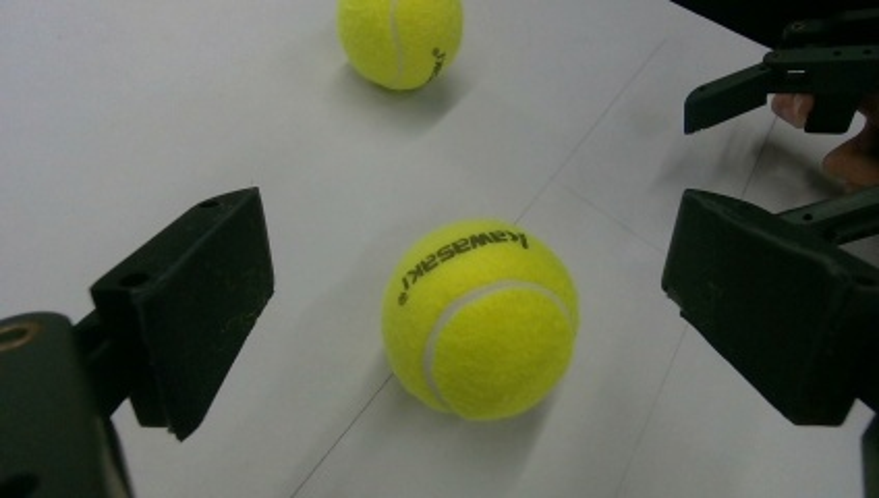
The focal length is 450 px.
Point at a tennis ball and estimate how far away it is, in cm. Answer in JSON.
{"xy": [479, 316], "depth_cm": 12.5}
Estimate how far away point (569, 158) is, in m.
0.254
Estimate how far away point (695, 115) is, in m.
0.236
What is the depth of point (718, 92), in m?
0.227
